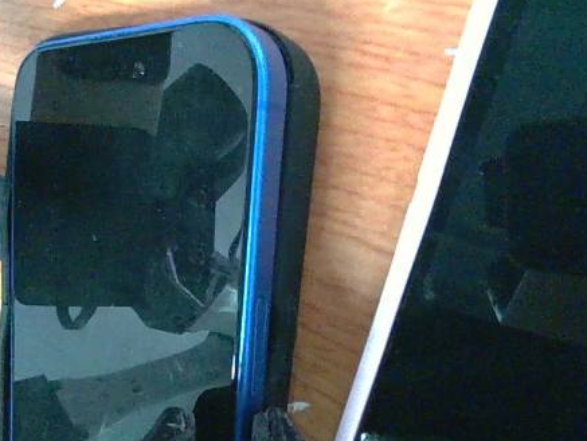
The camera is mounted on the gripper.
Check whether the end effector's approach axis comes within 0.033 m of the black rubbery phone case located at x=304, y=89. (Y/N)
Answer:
N
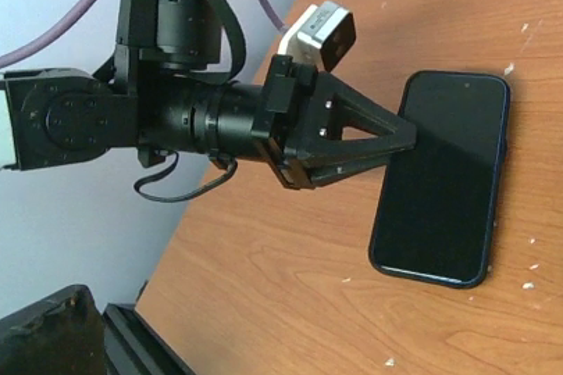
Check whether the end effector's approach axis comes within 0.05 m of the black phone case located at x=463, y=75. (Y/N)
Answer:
N
